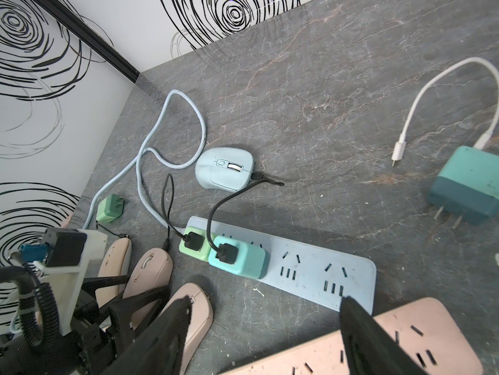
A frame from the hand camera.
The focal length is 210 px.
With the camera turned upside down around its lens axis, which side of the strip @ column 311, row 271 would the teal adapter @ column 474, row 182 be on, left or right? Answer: Left
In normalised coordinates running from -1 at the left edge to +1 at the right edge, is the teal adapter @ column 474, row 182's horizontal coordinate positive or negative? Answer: Positive
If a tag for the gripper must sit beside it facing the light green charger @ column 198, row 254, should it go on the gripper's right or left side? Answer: Left
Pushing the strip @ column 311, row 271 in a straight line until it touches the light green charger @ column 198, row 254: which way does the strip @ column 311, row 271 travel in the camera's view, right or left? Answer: Left
